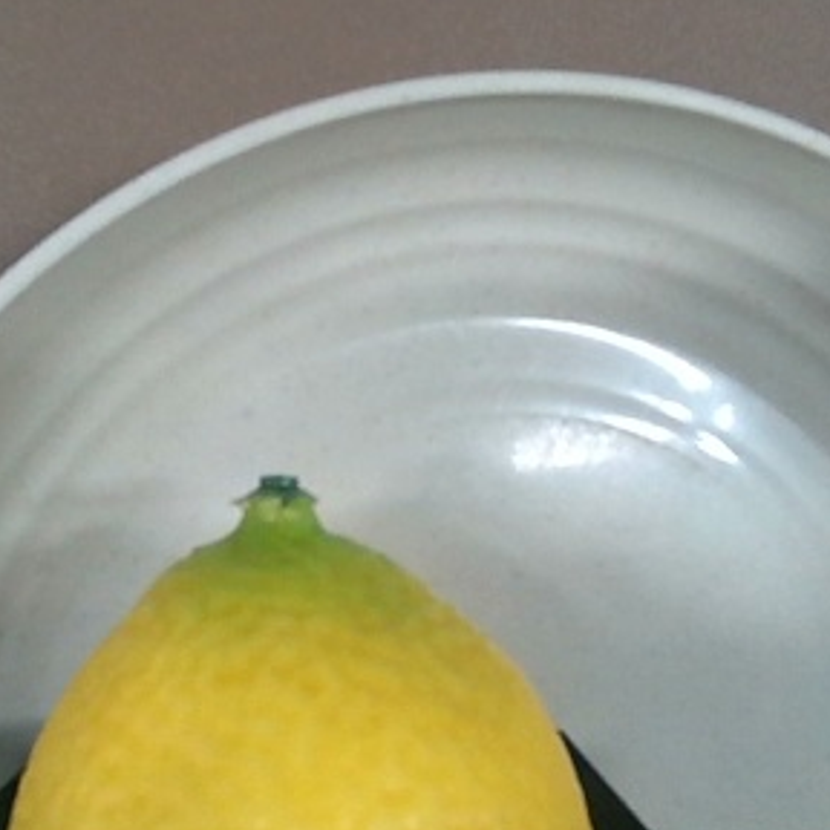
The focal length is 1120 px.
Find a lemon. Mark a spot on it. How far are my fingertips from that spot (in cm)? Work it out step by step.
Where the fingertips would meet: at (325, 794), depth: about 16.4 cm
Lemon: at (301, 828), depth: about 10.0 cm
Forward = object depth - fingertip depth = 10.0 - 16.4 = -6.4 cm
Right of the fingertips: about 0.2 cm
Down from the fingertips: about -2.1 cm
Straight-line distance = sqrt(forward^2 + right^2 + down^2) = sqrt((-6.4)^2 + 0.2^2 + (-2.1)^2) = 6.7 cm
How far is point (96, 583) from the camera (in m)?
0.15
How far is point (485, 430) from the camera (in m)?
0.16
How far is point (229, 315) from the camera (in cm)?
14.6
